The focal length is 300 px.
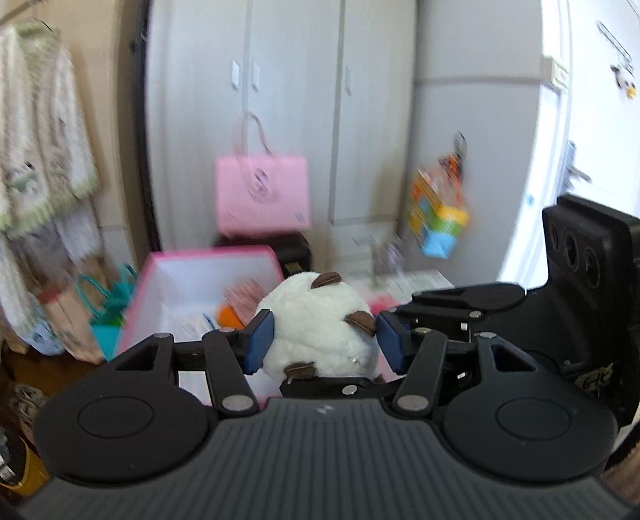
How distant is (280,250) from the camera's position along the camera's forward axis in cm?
100.2

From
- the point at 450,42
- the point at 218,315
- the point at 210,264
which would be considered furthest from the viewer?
the point at 450,42

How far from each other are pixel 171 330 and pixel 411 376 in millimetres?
455

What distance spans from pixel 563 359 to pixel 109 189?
1317 millimetres

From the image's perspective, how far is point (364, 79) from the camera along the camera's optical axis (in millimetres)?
1035

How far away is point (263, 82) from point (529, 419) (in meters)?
1.097

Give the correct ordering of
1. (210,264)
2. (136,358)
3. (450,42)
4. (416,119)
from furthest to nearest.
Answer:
(416,119) → (450,42) → (210,264) → (136,358)

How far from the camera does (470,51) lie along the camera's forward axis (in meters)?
0.784

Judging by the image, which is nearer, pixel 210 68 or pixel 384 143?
pixel 210 68

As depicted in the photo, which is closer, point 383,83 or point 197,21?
point 197,21

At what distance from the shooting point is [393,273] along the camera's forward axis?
52.95 inches

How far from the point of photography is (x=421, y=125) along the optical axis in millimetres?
1147

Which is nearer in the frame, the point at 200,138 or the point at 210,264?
the point at 210,264

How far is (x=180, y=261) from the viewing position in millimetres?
441

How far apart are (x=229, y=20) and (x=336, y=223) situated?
3.042ft

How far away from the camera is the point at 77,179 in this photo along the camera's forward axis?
2.470 ft

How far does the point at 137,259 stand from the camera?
113.9 cm

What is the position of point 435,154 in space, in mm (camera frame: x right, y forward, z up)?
(446, 1085, 365)

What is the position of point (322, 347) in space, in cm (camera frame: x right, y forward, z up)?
(0.0, 13.3, -4.6)

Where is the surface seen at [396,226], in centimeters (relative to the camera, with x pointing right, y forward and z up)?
(35.6, 141.0, 10.0)

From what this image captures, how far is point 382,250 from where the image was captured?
1393 millimetres

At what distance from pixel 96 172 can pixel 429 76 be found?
135.7 cm

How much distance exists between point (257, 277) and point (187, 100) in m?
0.746
